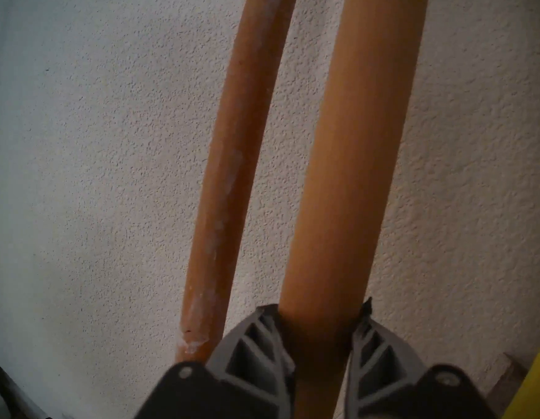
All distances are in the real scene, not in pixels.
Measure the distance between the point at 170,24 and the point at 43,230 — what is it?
0.31 metres

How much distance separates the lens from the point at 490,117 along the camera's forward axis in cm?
16.9

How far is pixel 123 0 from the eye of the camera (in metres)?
0.27

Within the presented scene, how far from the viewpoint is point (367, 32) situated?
0.290ft

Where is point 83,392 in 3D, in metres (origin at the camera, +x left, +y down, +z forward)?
(0.317, 0.295, 0.452)

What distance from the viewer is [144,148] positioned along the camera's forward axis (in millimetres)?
285

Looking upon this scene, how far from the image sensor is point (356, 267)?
0.10m

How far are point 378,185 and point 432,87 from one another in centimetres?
13.4

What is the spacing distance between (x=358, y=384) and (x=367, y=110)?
0.08 m

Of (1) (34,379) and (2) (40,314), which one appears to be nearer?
(2) (40,314)

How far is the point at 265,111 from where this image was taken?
147 mm

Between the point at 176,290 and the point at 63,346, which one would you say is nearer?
the point at 176,290

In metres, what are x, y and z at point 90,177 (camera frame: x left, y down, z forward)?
(0.192, -0.035, 0.324)

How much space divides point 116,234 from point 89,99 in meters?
0.14

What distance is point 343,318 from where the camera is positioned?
9.6 cm

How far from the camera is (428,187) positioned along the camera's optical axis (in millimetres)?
193

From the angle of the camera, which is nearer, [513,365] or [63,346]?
[513,365]

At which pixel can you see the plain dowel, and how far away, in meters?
(350,145), 0.091 meters

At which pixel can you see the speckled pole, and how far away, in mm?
[239,145], 144 mm
